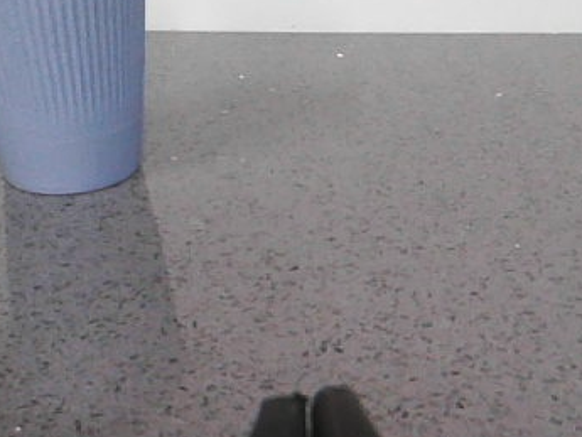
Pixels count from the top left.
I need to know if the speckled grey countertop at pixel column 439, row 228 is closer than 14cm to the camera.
no
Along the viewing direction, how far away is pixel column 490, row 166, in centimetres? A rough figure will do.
36cm
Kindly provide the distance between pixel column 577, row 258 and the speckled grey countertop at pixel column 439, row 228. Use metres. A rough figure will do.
0.05m
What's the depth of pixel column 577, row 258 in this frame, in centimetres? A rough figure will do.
29cm
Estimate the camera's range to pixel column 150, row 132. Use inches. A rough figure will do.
16in
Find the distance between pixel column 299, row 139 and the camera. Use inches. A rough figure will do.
15in
